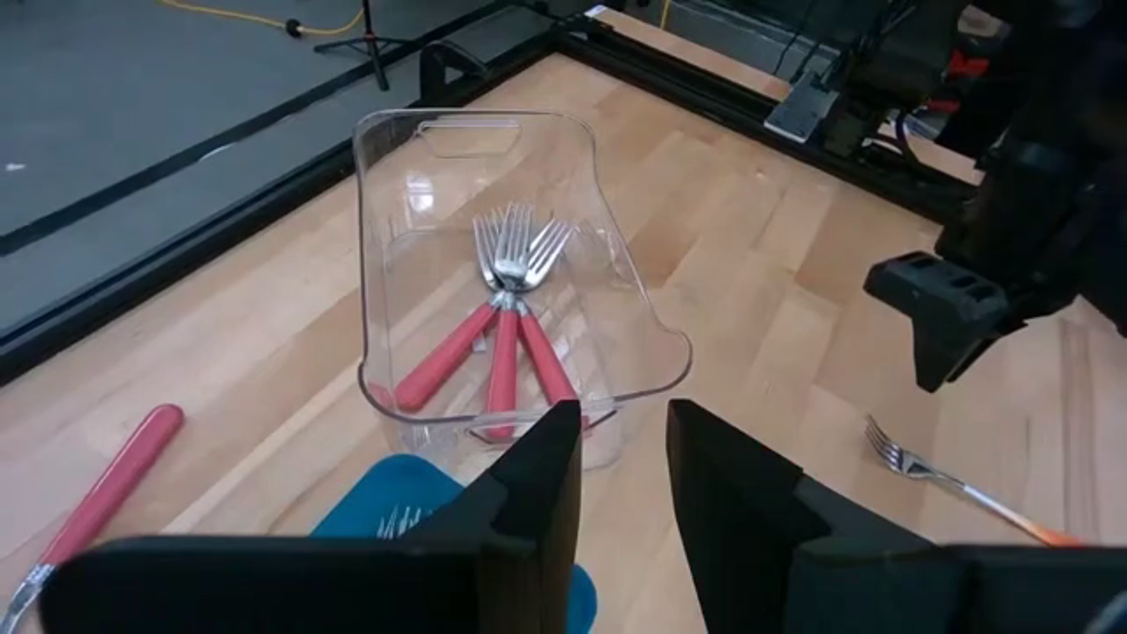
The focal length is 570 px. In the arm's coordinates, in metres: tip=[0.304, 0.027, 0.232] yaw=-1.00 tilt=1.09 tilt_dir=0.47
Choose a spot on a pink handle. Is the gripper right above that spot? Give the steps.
Pink handle: at (134, 458)
Spot straight below the gripper: below the image
Gap right in the image ~ -0.216 m
Gap up in the image ~ 0.095 m
Image right, in the arm's axes = (cos(yaw), sin(yaw)) = (cos(-1.00), sin(-1.00)) = (0.540, -0.841)
Image up, in the arm's axes = (-sin(yaw), cos(yaw)) = (0.841, 0.540)
Move = gap right * image right + gap up * image up = -0.216 * (0.540, -0.841) + 0.095 * (0.841, 0.540) = (-0.037, 0.233) m
New position = tip + move = (0.304, 0.027) + (-0.037, 0.233) = (0.267, 0.260) m
Length of the move = sqrt((-0.037)**2 + 0.233**2) = 0.236 m
Lined up (within 0.02 m)? 0.236 >= 0.02, so no
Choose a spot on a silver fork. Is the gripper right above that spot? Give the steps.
Silver fork: at (906, 464)
Spot straight below the gripper: below the image
Gap right in the image ~ 0.275 m
Gap up in the image ~ 0.136 m
Image right, in the arm's axes = (cos(yaw), sin(yaw)) = (cos(-1.00), sin(-1.00)) = (0.540, -0.841)
Image up, in the arm's axes = (-sin(yaw), cos(yaw)) = (0.841, 0.540)
Move = gap right * image right + gap up * image up = 0.275 * (0.540, -0.841) + 0.136 * (0.841, 0.540) = (0.263, -0.158) m
New position = tip + move = (0.304, 0.027) + (0.263, -0.158) = (0.567, -0.131) m
Length of the move = sqrt(0.263**2 + (-0.158)**2) = 0.307 m
Lined up (within 0.02 m)? 0.307 >= 0.02, so no
